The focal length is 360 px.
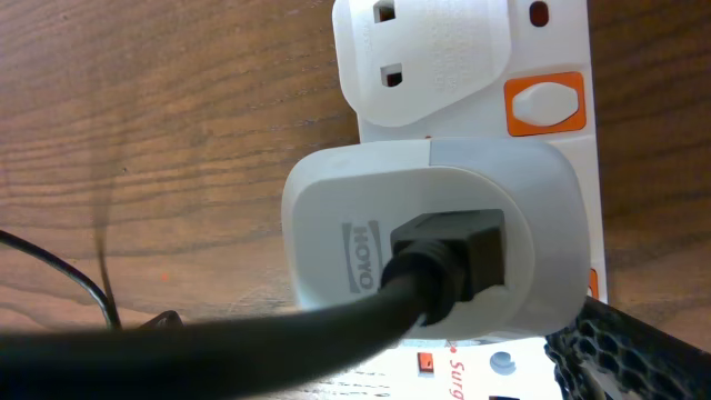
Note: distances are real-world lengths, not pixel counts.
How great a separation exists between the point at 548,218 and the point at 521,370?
0.194ft

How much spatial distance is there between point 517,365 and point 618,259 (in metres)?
0.049

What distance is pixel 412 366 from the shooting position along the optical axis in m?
0.115

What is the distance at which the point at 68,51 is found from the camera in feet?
0.605

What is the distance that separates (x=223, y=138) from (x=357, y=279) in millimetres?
107

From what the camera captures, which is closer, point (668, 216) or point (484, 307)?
point (484, 307)

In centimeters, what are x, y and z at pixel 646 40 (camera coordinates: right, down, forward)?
(8.8, -4.7, 10.7)

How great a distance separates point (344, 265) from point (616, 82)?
102 mm

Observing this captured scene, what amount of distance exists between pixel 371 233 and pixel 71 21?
20.4 centimetres

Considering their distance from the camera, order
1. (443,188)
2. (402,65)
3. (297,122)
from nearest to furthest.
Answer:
1. (443,188)
2. (402,65)
3. (297,122)

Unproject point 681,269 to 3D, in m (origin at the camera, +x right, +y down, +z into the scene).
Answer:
(0.102, 0.022, 0.111)

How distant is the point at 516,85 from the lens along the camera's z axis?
0.097 metres

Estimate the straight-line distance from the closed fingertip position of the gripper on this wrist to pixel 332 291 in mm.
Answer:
16

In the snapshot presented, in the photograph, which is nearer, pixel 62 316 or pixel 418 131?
pixel 418 131

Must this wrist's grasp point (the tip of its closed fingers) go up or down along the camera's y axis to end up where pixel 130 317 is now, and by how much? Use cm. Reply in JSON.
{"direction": "down", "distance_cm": 2.9}

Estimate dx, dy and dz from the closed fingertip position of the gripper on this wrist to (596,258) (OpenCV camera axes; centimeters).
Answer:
(6.9, -1.8, 0.6)

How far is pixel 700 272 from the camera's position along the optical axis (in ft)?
0.359

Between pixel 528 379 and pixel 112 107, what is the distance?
0.693 ft

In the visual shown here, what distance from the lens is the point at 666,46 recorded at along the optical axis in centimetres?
10.6

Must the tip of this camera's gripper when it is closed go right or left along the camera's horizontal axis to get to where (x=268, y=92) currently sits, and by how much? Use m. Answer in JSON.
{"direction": "left", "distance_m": 0.035}

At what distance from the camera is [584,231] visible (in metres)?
0.069

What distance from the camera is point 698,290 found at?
110 mm

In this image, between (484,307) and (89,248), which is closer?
(484,307)

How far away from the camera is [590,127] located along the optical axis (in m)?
0.098

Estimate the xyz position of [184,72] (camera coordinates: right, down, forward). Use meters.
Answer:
(-0.076, -0.057, 0.163)

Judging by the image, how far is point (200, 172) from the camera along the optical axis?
16.6cm

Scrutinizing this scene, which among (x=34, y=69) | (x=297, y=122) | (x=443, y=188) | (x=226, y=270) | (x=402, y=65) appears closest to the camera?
(x=443, y=188)
